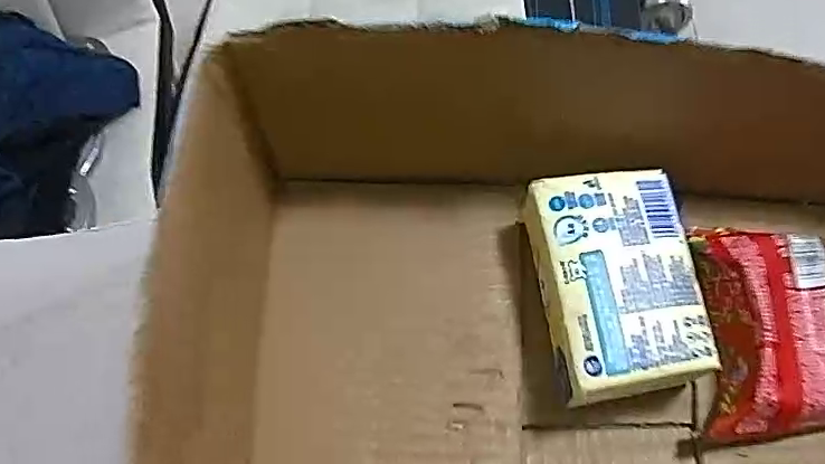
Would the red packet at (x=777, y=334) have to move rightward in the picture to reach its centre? no
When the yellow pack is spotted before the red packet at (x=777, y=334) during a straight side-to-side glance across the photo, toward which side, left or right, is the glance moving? right
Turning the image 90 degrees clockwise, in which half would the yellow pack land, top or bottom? bottom
